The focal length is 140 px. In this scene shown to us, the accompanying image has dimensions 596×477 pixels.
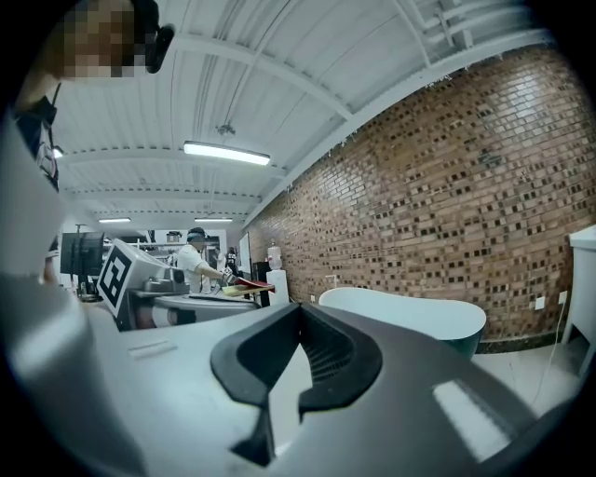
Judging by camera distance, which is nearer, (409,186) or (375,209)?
(409,186)

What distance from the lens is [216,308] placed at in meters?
0.100

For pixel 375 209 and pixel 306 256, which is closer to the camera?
pixel 375 209

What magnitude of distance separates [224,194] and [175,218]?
215.2 centimetres

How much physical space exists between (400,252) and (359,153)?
114.2 cm

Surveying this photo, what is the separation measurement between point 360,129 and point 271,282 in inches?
105.49

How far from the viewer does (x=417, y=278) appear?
0.983m

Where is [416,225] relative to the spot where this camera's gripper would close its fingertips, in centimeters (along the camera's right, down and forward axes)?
(97.7, -13.9, 88.8)

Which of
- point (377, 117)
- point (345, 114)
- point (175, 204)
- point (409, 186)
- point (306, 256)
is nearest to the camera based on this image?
point (409, 186)

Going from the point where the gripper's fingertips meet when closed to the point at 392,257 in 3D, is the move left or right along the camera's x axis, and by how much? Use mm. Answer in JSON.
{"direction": "right", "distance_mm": 852}

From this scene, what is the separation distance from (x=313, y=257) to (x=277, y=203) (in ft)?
4.994

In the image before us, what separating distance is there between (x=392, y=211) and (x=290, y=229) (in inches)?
69.19

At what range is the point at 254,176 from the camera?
2.817 metres

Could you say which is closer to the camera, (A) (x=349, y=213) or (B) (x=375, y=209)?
(B) (x=375, y=209)

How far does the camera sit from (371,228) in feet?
4.434

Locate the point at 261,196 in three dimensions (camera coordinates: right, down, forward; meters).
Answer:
(-1.138, -1.124, 3.780)

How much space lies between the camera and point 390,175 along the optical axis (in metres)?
1.146

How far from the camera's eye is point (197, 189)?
9.260 feet

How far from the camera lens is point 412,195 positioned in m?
1.010

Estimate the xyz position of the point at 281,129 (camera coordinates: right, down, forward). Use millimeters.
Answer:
(-289, -1525, 1731)

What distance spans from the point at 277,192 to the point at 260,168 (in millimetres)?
668

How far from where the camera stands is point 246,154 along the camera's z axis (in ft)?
5.261

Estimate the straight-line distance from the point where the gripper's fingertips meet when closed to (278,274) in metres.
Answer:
2.483

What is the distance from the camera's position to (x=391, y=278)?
46.25 inches

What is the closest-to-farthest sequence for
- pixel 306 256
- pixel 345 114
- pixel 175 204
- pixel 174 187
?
pixel 345 114 → pixel 306 256 → pixel 174 187 → pixel 175 204

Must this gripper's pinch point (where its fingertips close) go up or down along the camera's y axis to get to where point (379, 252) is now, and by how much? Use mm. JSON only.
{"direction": "down", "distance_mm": 113}

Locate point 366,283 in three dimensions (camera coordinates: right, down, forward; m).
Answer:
(0.694, 0.512, 1.395)
